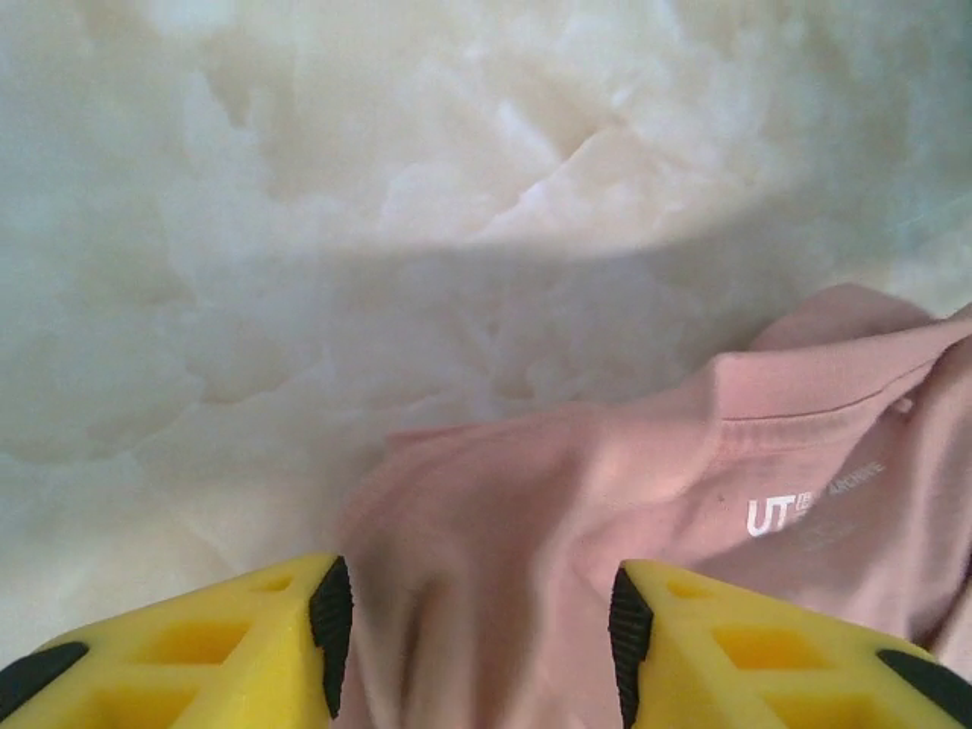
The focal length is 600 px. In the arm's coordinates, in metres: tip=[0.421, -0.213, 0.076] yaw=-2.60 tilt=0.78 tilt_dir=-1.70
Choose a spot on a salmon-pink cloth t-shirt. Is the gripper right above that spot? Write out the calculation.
Salmon-pink cloth t-shirt: at (801, 474)
Where the gripper would land: (374, 545)
Gap right in the picture ~ 0.109 m
Gap up in the picture ~ 0.014 m
Picture right, in the arm's axes = (cos(yaw), sin(yaw)) = (cos(-2.60), sin(-2.60)) = (-0.857, -0.516)
Picture up, in the arm's axes = (-sin(yaw), cos(yaw)) = (0.516, -0.857)
Move = gap right * picture right + gap up * picture up = 0.109 * (-0.857, -0.516) + 0.014 * (0.516, -0.857) = (-0.086, -0.068) m
Goal = tip + move = (0.421, -0.213) + (-0.086, -0.068) = (0.335, -0.281) m
Length of the move = sqrt((-0.086)**2 + (-0.068)**2) = 0.110 m
Lined up (within 0.02 m)? 0.110 >= 0.02, so no
